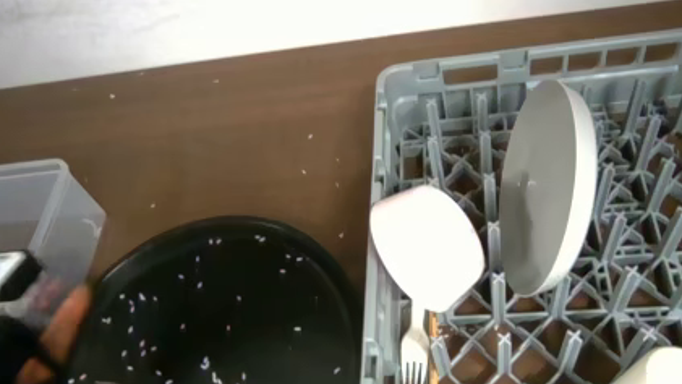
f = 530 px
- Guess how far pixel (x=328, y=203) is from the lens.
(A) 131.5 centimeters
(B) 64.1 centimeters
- (B)
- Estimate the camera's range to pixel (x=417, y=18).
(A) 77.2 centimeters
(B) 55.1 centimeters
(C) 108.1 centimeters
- (A)
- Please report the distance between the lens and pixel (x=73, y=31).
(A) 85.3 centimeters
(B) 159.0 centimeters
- (A)
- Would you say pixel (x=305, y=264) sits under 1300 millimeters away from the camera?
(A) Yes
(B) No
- (A)
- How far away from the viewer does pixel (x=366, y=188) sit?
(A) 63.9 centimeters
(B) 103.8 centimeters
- (A)
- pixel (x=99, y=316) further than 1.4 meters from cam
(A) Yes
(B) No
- (B)
